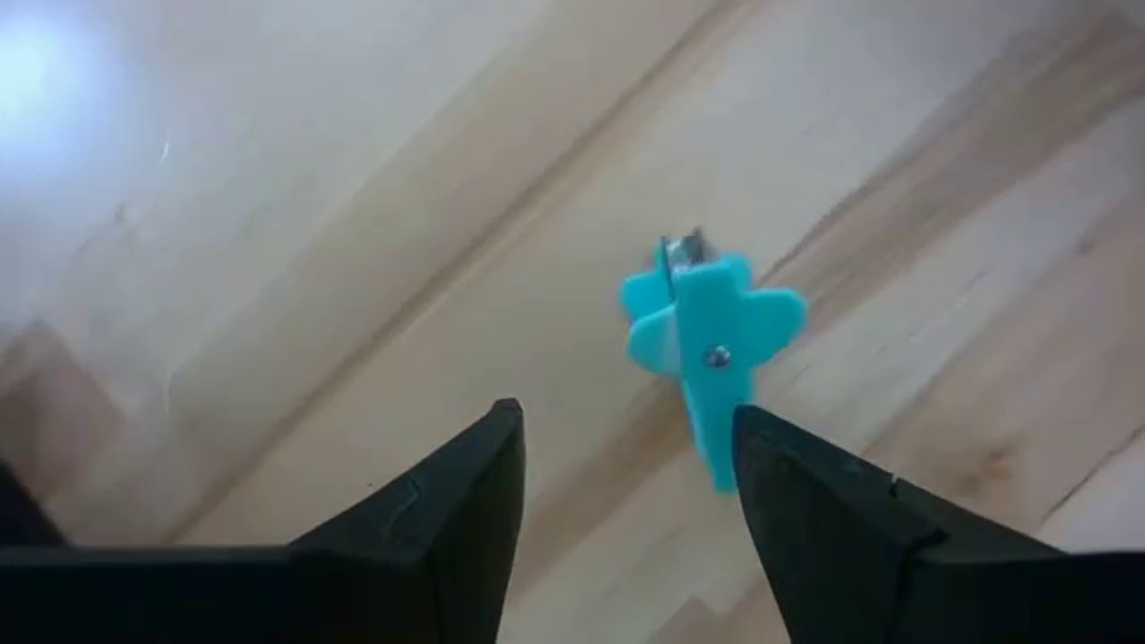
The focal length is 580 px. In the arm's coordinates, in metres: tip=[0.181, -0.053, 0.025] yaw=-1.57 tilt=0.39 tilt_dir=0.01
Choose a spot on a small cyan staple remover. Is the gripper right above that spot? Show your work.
Small cyan staple remover: pixel (709, 349)
Going straight down, the gripper lands at: (618, 409)
Error right in the image ≈ 0.019 m
Error up in the image ≈ 0.015 m
Image right, in the arm's axes = (cos(yaw), sin(yaw)) = (cos(-1.57), sin(-1.57)) = (0.001, -1.000)
Image up, in the arm's axes = (-sin(yaw), cos(yaw)) = (1.000, 0.001)
Move = error right * image right + error up * image up = 0.019 * (0.001, -1.000) + 0.015 * (1.000, 0.001) = (0.015, -0.019) m
Goal = tip + move = (0.181, -0.053) + (0.015, -0.019) = (0.196, -0.072) m
Distance to move = sqrt(0.015^2 + (-0.019)^2) = 0.024 m
Lined up (within 0.02 m)? 0.024 >= 0.02, so no
